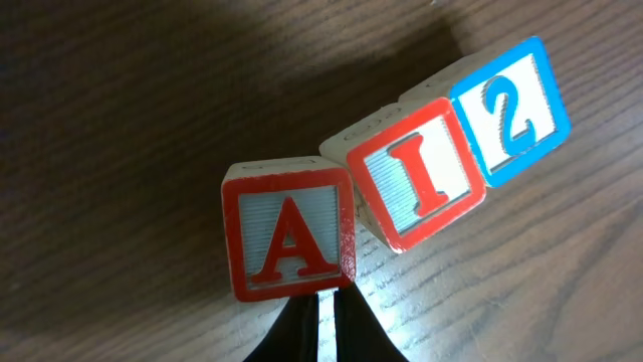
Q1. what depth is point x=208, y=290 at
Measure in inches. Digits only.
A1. 4.1

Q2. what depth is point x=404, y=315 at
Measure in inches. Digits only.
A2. 4.8

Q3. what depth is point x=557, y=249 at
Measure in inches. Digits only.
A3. 5.3

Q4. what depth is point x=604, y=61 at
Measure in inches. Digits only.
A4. 4.9

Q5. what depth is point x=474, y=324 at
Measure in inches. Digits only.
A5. 5.2

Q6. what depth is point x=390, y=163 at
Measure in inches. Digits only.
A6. 3.1

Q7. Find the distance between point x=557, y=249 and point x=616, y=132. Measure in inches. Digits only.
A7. 2.1

